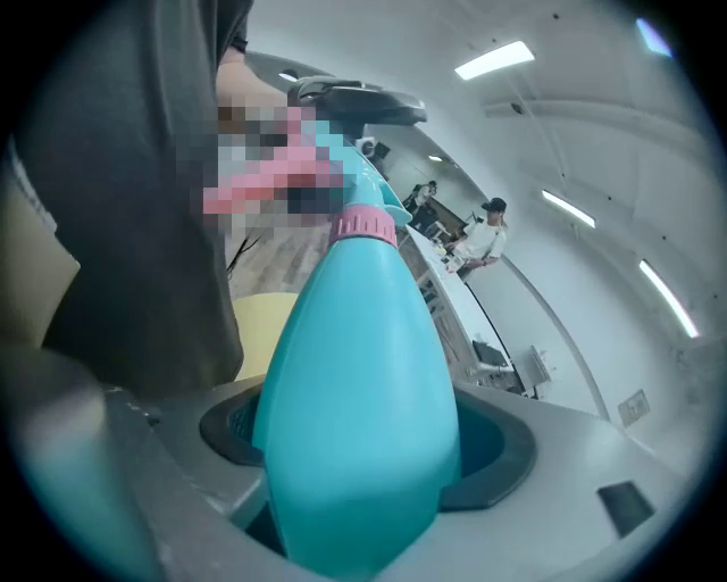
Question: Work out how far the spot at x=510, y=331 is from the camera's viewpoint. Measure in m. No need to be exact. Leave out the unit.
Answer: 3.3

Question: Work out how far the spot at x=426, y=221 is from the camera's viewpoint. Measure in m. No need to be exact. Leave out the unit.
Answer: 4.2

Question: Work out how far the spot at x=457, y=312 is from the camera's viewpoint. Measure in m. No need to be exact. Leave out the unit.
Answer: 1.0

Question: Work out how far the spot at x=257, y=291 is from the camera's viewpoint. Measure in m. No need to be exact. Leave out the unit.
Answer: 1.3

Question: Work out how far the spot at x=507, y=273 is from the camera's viewpoint. Measure in m. No need to be exact. Leave out the unit.
Answer: 3.8

